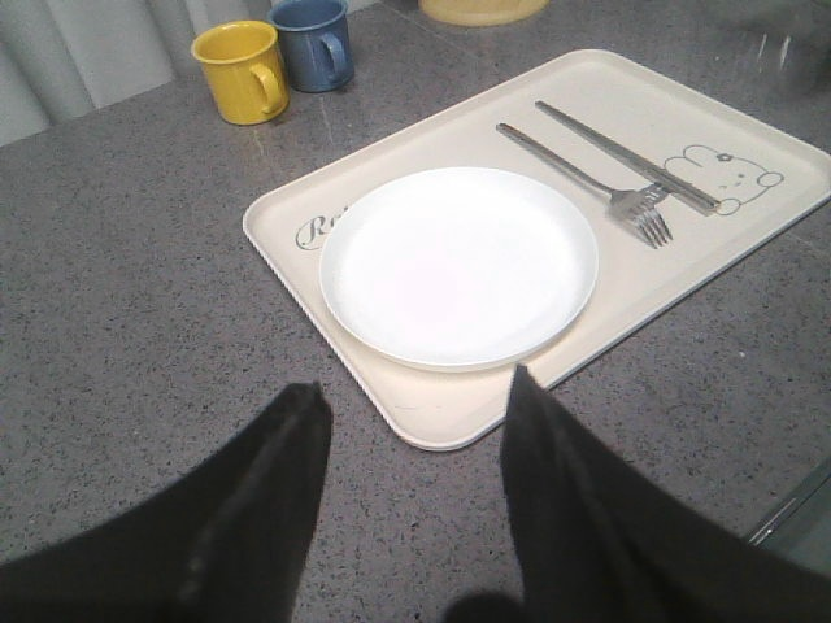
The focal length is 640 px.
- The white plate — how wide is it in reality?
- 18.1 cm
- How far away does the white plate sit from the point where this was shot?
- 43.2 cm
